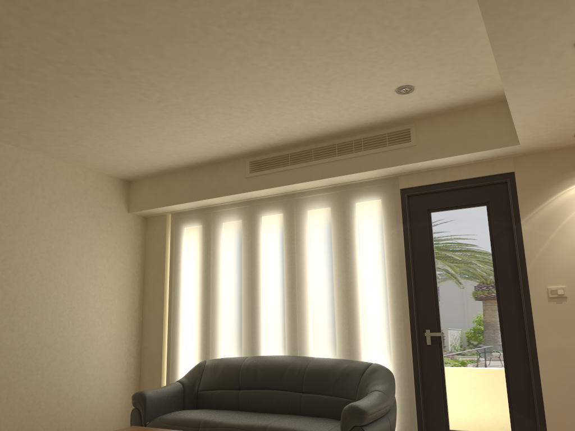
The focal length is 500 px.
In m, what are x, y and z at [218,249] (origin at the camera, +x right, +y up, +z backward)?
(-0.79, -0.39, -5.70)

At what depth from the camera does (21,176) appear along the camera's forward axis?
4.95 meters

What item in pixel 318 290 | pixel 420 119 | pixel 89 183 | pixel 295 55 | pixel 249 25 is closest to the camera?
pixel 249 25

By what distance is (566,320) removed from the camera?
12.9 feet

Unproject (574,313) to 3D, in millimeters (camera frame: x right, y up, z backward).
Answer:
(2250, -772, -3902)

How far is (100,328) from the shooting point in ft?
18.2

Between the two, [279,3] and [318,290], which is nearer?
[279,3]

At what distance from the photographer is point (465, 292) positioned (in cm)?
438

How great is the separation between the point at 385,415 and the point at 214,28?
10.3 feet

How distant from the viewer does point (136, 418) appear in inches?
178

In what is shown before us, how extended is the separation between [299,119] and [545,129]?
1.97 metres

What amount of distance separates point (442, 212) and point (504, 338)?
1.21 meters

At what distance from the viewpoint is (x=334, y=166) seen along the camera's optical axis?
484 cm

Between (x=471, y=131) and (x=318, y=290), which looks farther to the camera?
(x=318, y=290)

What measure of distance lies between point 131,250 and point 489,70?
444 cm

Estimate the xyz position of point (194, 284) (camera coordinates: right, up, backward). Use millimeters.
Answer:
(-1079, -805, -5779)

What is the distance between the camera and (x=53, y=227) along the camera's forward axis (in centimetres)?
520

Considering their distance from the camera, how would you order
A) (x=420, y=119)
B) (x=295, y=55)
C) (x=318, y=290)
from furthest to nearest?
1. (x=318, y=290)
2. (x=420, y=119)
3. (x=295, y=55)

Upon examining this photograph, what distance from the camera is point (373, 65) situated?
11.6 feet

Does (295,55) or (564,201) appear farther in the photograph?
(564,201)

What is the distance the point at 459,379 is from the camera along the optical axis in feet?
14.0

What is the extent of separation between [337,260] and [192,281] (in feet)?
6.05

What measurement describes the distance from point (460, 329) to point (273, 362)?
172 cm
